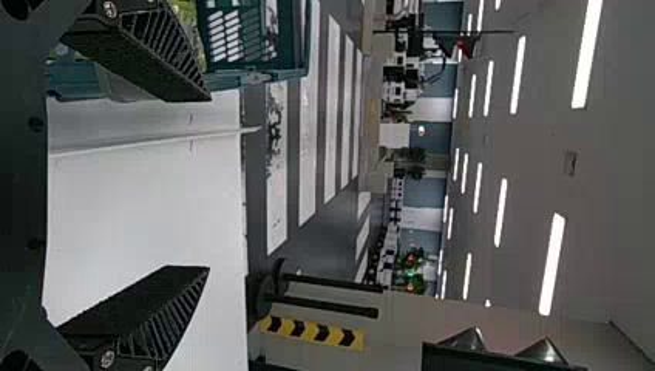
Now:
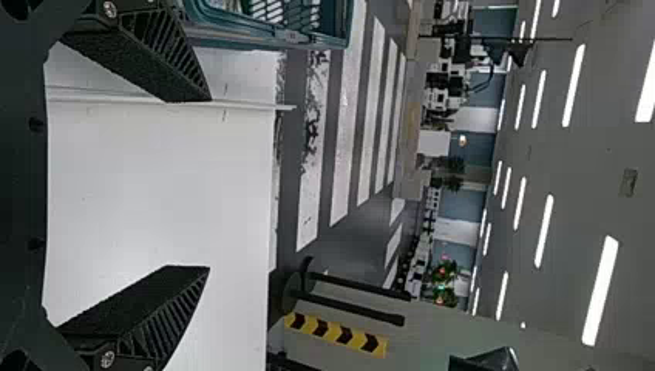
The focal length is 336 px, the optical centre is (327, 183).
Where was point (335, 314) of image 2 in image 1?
[311, 313]
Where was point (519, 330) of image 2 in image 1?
[484, 308]
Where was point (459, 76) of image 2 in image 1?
[414, 69]
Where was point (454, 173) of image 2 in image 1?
[416, 163]
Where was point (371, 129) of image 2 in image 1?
[333, 126]
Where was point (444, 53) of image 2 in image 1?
[398, 47]
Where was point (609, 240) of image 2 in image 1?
[557, 217]
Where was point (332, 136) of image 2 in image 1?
[295, 137]
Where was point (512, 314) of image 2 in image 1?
[477, 294]
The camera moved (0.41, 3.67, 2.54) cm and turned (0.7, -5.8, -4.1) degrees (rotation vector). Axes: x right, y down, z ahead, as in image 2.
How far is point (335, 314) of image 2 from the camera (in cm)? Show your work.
Same point in image 1: (311, 313)
Lens distortion: small
Corrected for the turn = (311, 313) rotated by (-0.7, 5.8, 4.1) degrees = (336, 317)
Disparity in y = 317 - 314 = 3 px, too small to triangulate
Depth ≈ 269.6 cm
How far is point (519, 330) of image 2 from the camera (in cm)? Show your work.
Same point in image 1: (484, 308)
Lens distortion: small
Corrected for the turn = (484, 308) rotated by (-0.7, 5.8, 4.1) degrees = (518, 332)
Disparity in y = 332 - 330 = 2 px, too small to triangulate
Depth ≈ 267.6 cm
